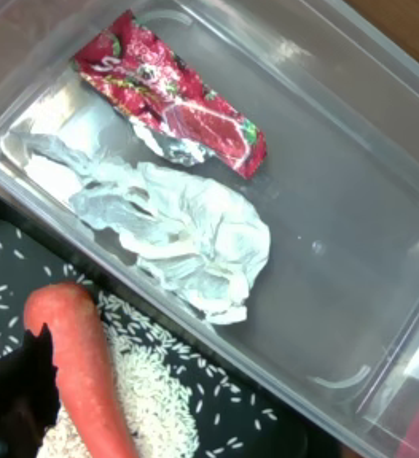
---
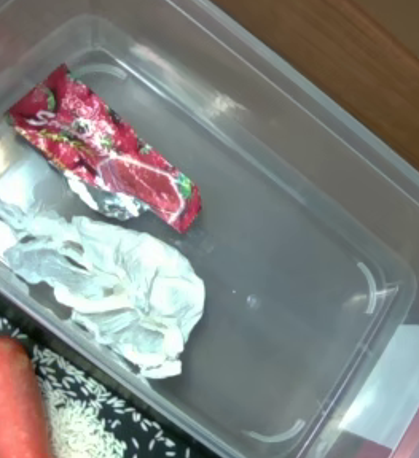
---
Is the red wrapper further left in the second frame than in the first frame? Yes.
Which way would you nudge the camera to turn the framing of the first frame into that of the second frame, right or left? Right.
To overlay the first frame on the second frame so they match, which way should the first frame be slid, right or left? Left.
